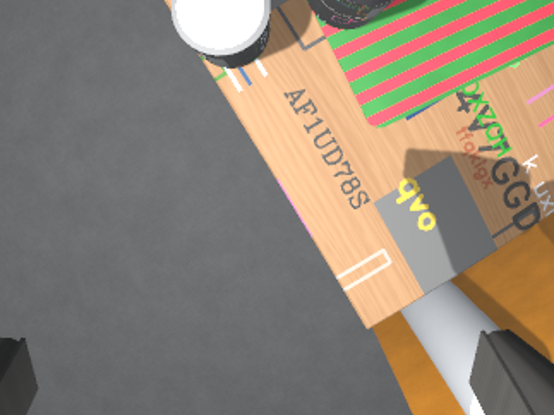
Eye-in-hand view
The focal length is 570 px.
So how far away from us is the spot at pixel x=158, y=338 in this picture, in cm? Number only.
121.2

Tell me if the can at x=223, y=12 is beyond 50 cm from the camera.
nope

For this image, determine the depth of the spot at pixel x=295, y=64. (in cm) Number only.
47.9

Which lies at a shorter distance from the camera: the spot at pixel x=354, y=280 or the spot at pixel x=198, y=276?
spot at pixel x=354, y=280

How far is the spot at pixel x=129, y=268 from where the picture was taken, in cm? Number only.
118.4

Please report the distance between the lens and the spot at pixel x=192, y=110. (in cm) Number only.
113.1

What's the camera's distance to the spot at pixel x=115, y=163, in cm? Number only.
114.6

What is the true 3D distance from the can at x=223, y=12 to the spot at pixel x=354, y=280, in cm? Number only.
27.1

